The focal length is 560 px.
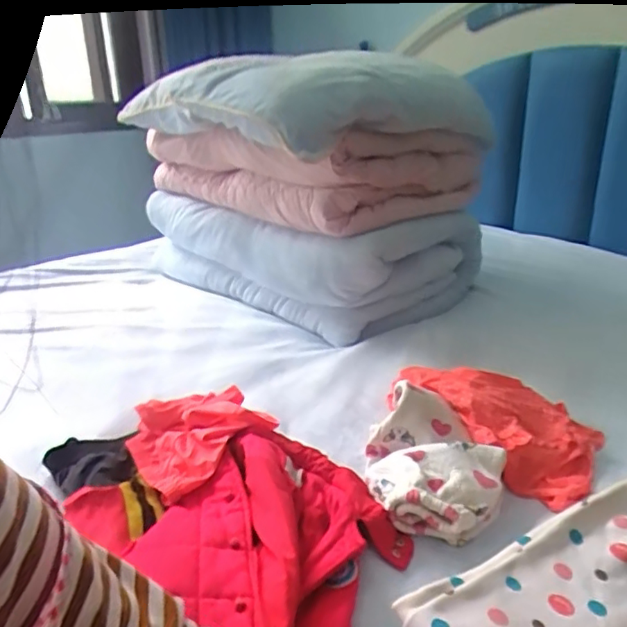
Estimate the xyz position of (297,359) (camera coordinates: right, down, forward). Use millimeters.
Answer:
(-33, 94, 1137)

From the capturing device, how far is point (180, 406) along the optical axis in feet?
2.67

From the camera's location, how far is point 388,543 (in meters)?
0.68

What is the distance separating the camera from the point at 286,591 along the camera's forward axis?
1.748 ft

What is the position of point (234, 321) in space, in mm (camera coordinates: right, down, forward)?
(-199, 20, 1393)

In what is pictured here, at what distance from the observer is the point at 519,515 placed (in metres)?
0.75

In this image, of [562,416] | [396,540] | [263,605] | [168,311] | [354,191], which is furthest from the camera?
[168,311]

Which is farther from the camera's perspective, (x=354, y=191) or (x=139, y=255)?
(x=139, y=255)

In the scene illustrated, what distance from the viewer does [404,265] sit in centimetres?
123.3

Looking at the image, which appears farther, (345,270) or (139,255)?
(139,255)

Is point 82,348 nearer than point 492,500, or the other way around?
point 492,500

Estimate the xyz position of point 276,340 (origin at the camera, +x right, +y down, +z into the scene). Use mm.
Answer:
(-83, 60, 1245)

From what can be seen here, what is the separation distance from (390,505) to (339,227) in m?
0.56

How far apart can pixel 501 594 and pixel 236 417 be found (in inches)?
15.56

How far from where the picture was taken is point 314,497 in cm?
71.9

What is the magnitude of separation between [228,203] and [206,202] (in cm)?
11.0

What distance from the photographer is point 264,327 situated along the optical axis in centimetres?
132.7

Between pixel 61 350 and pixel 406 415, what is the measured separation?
2.896ft

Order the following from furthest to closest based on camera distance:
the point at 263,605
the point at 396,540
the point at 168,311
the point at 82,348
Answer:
the point at 168,311, the point at 82,348, the point at 396,540, the point at 263,605

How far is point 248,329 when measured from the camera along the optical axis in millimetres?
1344

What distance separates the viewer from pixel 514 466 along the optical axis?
759mm

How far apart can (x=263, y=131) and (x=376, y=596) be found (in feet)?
2.63

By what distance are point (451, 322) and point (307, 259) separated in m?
0.39
